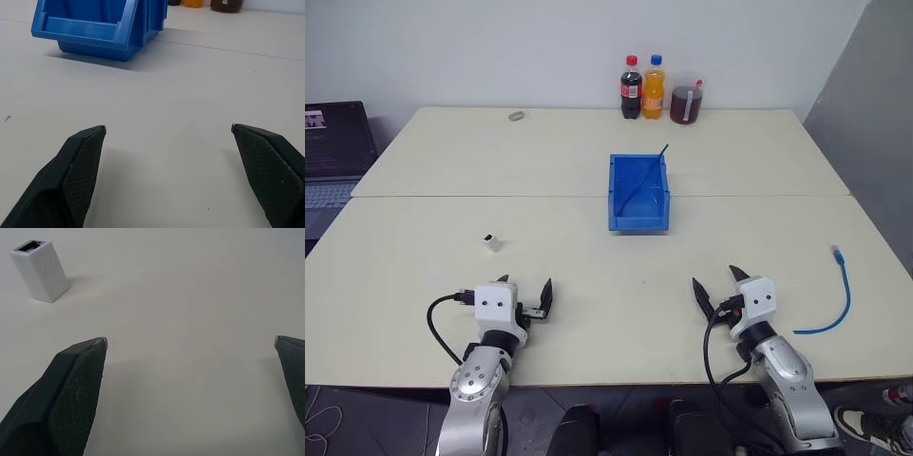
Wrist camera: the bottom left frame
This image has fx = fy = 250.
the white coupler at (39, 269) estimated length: 0.038 m.
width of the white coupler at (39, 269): 0.025 m.
